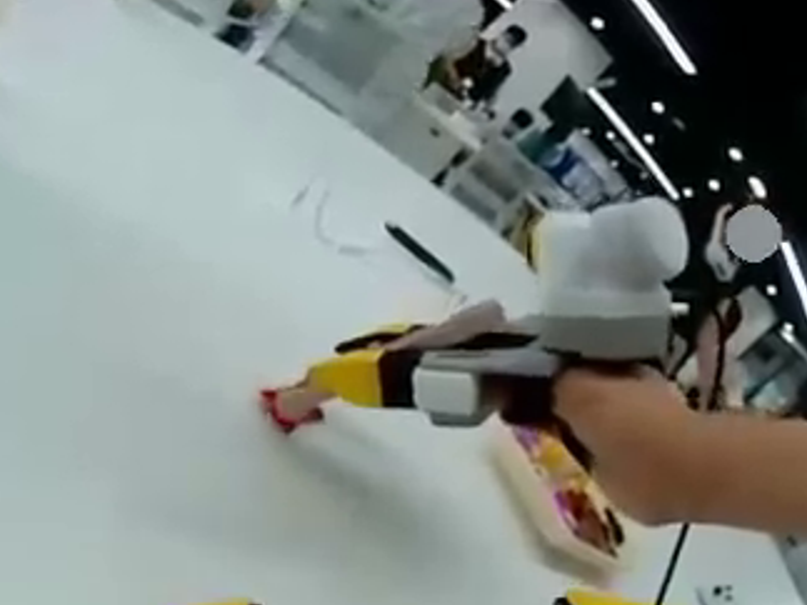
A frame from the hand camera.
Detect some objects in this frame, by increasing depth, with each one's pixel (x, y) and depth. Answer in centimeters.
1. wooden tray: [530, 486]; 44.1 cm
2. white office chair: [495, 183]; 315.5 cm

